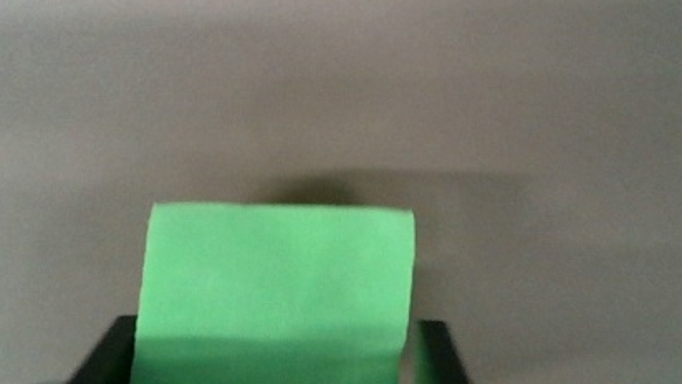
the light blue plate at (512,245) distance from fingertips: not found
